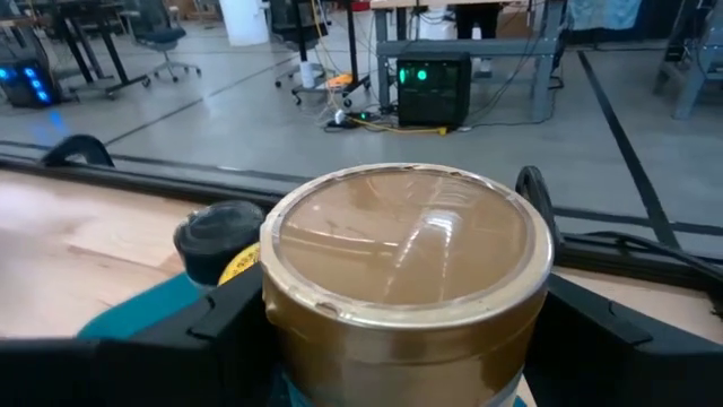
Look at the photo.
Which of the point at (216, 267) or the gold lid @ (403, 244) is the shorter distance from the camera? Closer: the gold lid @ (403, 244)
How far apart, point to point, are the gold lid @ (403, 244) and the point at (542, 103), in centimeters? Around 311.0 cm, point to point.
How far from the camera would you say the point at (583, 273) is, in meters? Roughly 0.279 m.
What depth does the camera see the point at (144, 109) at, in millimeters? 3818 mm.
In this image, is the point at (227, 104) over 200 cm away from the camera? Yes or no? yes
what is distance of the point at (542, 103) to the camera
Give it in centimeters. I'd estimate 276.2 cm.
